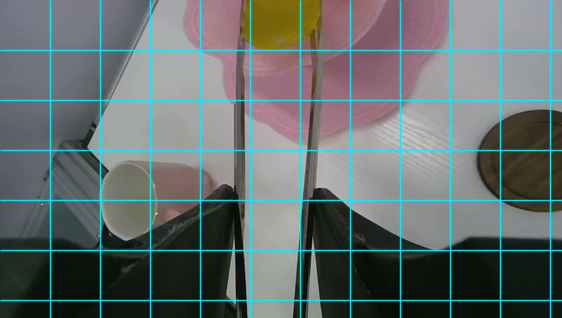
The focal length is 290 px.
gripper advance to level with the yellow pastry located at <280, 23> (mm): 65
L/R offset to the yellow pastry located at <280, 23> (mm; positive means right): 3
